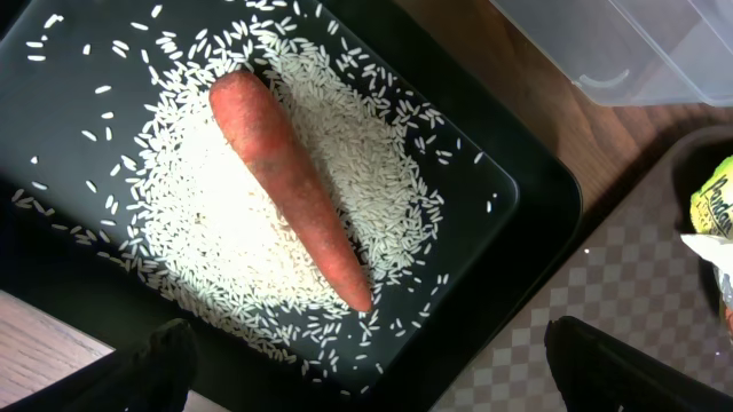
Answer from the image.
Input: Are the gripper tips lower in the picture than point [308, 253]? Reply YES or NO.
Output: YES.
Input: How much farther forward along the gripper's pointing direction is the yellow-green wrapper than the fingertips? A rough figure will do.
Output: 13 cm.
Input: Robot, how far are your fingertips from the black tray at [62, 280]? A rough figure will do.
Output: 15 cm.
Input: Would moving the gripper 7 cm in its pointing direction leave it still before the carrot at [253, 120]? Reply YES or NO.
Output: YES.
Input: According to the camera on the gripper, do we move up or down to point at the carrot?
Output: Up.
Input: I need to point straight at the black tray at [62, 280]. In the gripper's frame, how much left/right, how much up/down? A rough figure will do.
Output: Left by 13 cm, down by 3 cm.
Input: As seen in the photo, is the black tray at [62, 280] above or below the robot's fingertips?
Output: Above.
